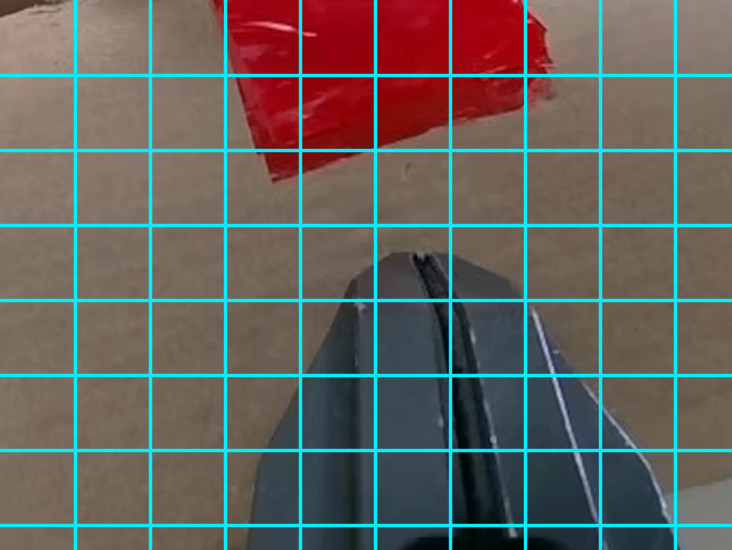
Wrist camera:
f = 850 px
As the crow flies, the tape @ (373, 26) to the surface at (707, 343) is 65 mm.
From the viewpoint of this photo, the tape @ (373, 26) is 127 mm away.
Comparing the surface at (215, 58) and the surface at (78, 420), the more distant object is the surface at (215, 58).
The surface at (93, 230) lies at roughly 108 mm from the camera.
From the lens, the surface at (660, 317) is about 103 mm away.
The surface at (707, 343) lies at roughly 101 mm from the camera.
